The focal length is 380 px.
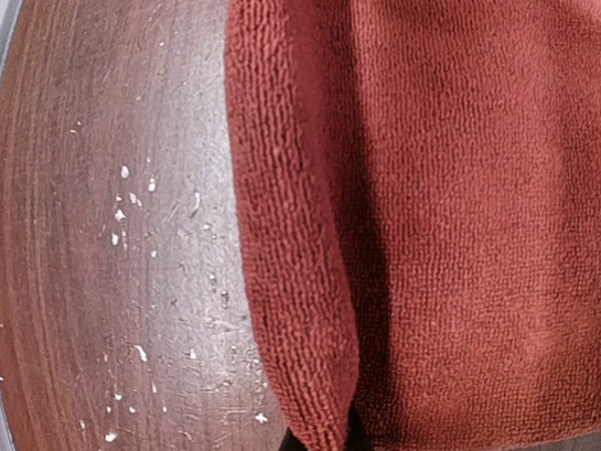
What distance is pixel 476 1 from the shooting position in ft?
0.256

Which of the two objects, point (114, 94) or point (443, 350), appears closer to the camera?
point (443, 350)

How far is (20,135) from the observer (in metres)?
0.137

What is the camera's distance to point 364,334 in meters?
0.084

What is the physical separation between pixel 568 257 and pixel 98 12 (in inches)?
7.41

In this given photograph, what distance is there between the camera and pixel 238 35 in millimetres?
72

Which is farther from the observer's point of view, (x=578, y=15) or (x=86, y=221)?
(x=86, y=221)

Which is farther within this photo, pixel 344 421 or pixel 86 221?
pixel 86 221

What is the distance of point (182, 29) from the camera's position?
114mm

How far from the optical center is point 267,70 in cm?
7.1

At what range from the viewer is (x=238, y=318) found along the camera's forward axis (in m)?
0.107

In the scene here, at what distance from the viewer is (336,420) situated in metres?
0.068

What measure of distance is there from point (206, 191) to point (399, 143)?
0.058m

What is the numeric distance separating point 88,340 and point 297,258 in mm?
103

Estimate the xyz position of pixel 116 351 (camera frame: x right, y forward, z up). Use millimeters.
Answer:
(-67, 119, -46)

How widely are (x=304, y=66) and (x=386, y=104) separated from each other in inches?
0.88

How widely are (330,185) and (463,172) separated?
3.1 cm

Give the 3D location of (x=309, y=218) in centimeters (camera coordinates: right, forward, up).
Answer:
(0.2, 7.2, 0.1)

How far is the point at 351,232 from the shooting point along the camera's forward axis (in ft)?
0.281

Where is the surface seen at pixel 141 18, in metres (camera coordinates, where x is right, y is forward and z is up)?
(-0.062, 0.120, 0.079)
